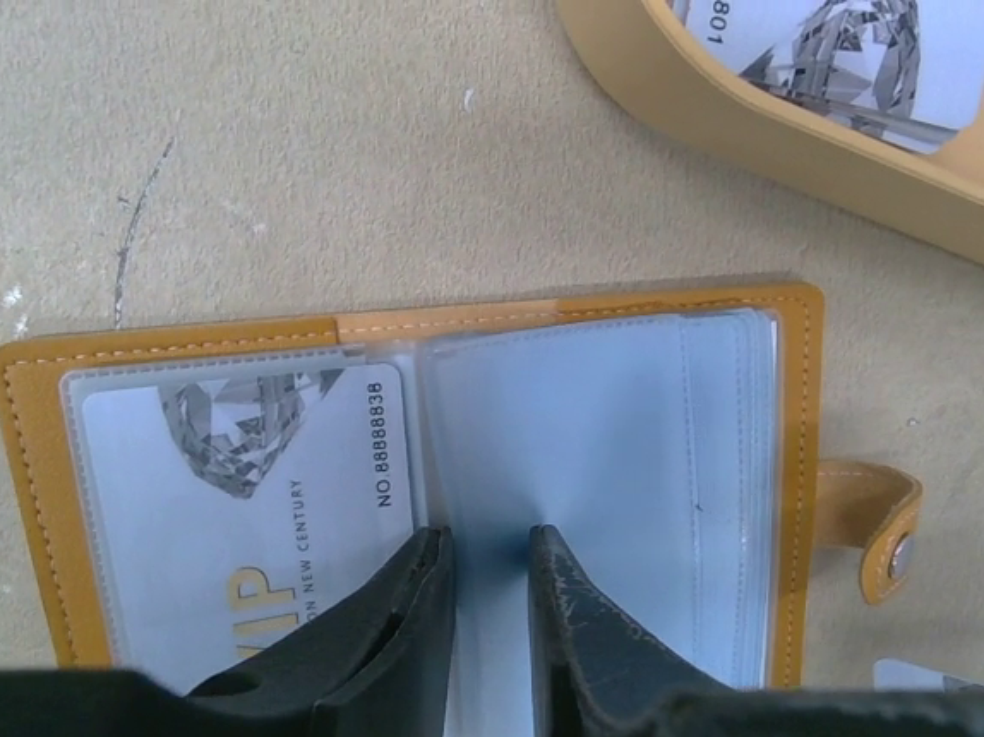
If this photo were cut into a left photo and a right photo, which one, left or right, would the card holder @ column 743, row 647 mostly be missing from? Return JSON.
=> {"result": "left"}
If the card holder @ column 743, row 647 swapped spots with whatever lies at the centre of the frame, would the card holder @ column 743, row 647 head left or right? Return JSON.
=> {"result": "left"}
